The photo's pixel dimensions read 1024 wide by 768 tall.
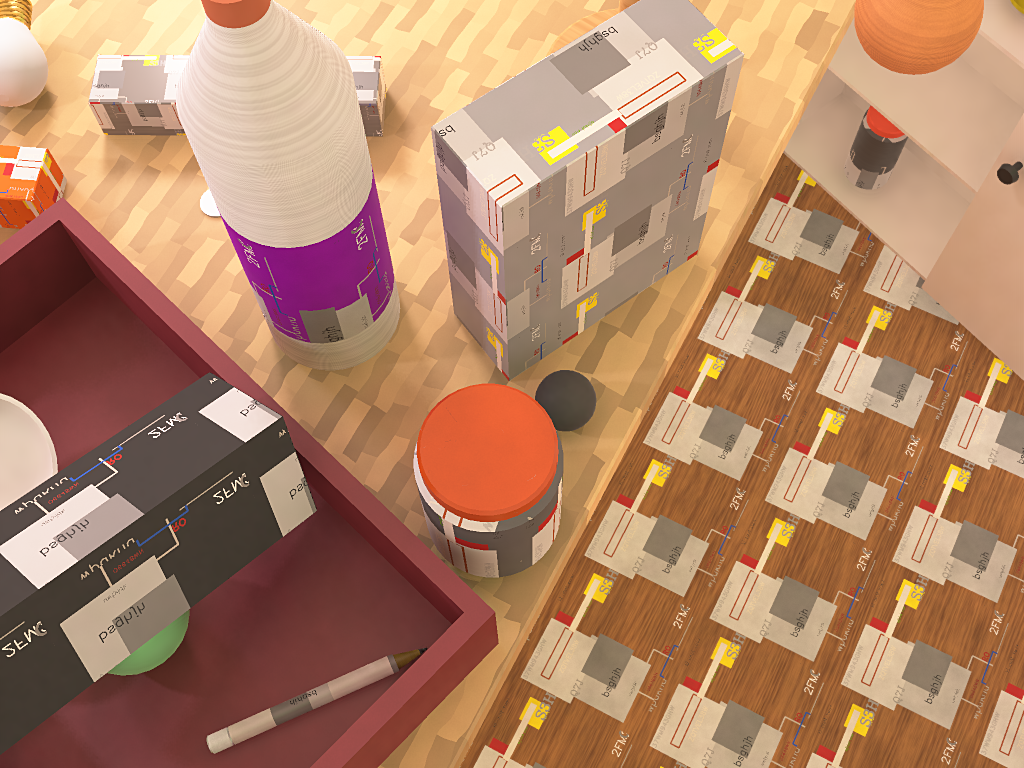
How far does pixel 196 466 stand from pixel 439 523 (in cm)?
13.5

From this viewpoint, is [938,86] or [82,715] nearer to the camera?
[82,715]

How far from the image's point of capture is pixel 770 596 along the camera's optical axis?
5.562 ft

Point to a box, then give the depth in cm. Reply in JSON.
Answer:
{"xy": [583, 177], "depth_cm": 63.9}

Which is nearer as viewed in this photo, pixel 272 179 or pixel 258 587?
pixel 272 179

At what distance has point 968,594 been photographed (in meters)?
1.69

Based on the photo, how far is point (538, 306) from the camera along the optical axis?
2.402 feet

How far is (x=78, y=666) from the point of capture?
61.0cm

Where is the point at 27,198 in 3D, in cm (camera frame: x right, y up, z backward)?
(-32.0, 12.3, -81.4)

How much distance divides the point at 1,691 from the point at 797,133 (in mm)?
1683

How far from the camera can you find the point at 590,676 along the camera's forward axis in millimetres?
1654

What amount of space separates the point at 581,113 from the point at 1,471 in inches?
15.81

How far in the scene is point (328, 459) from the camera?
696 mm

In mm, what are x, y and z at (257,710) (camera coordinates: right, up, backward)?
(-147, -188, -710)

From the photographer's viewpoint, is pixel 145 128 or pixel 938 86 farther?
pixel 938 86

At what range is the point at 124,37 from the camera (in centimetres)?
91.9

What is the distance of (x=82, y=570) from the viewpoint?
0.59 metres

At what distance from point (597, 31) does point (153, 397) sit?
14.41 inches

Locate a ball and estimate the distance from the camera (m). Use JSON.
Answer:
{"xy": [567, 399], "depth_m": 0.750}
